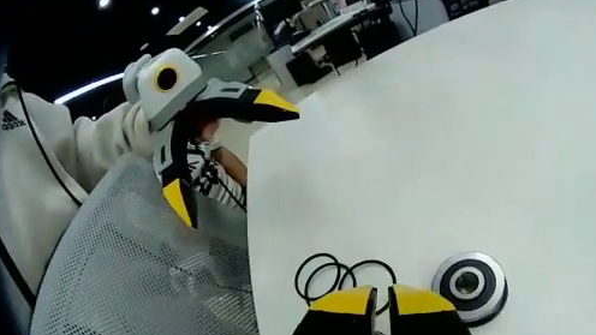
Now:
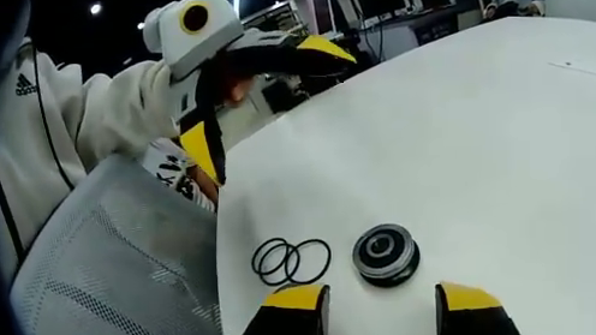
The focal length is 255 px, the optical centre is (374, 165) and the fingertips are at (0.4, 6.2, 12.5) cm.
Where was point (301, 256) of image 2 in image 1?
[356, 280]
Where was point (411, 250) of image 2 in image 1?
[502, 288]
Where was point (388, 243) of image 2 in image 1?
[477, 281]
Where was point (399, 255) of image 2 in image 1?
[491, 295]
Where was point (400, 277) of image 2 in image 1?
[489, 319]
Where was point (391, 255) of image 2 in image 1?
[481, 296]
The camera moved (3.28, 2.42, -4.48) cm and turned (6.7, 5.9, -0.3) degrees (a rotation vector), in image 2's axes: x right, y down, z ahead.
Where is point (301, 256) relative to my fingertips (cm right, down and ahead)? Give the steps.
Same point in image 1: (356, 280)
Lens distortion: small
With the camera's turn undone = (356, 280) rotated by (-6.7, -5.9, 0.3) degrees = (327, 320)
Shift in y = 320 - 256 = 64 px
Pixels from centre = 320 - 165 = 155 px
Depth = (focal length · move down - pixels from centre · move ahead) / shift = (255 · 2.42 - 155 · (-4.48)) / 64 = (617.1 - (-694.4)) / 64 = 1311.5 / 64 = 20.5 cm
Right of the camera ≈ -6.4 cm
Down from the camera ≈ 7.9 cm
Offset = (right, down, depth) - fingertips = (-6.4, 7.9, 20.5) - (0.4, 6.2, 12.5) = (-6.8, 1.7, 8.0) cm
Is that point where the fingertips would close? no
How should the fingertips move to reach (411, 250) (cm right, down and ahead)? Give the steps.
Same point in image 1: (502, 288)
Lens distortion: too large to triangulate
Estimated depth ≈ 15.2 cm
Right of the camera ≈ 2.3 cm
Down from the camera ≈ 5.3 cm
Offset = (right, down, depth) - fingertips = (2.3, 5.3, 15.2) - (0.4, 6.2, 12.5) = (1.9, -0.9, 2.7) cm
Is that point where the fingertips would close? no
